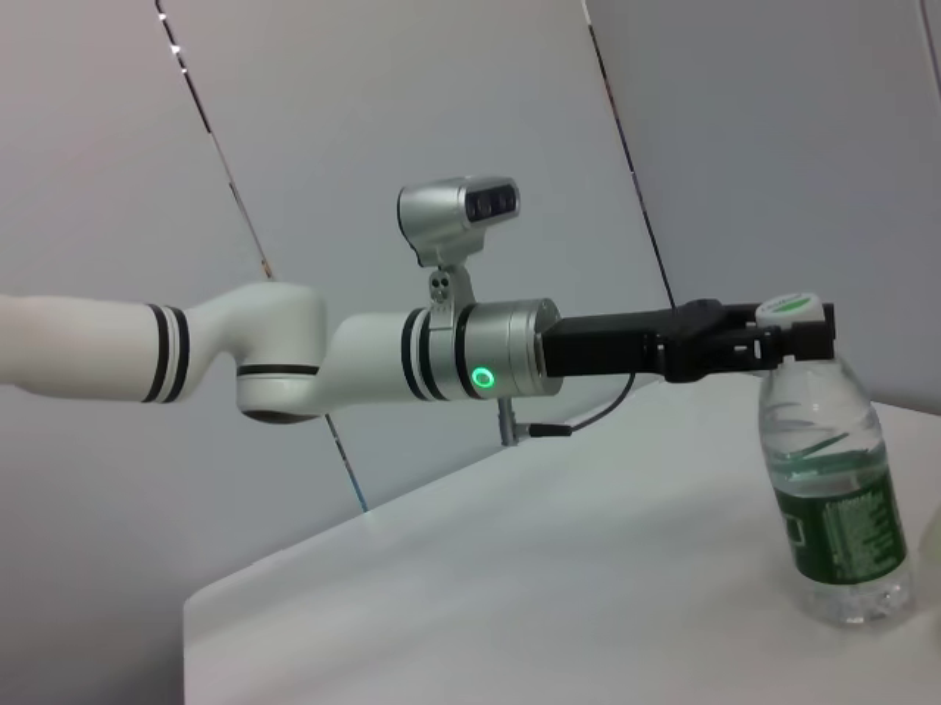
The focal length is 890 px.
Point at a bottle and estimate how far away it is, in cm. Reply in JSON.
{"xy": [818, 422], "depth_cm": 45.7}
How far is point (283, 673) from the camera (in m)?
0.650
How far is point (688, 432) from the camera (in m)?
0.826
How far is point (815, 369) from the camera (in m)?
0.460
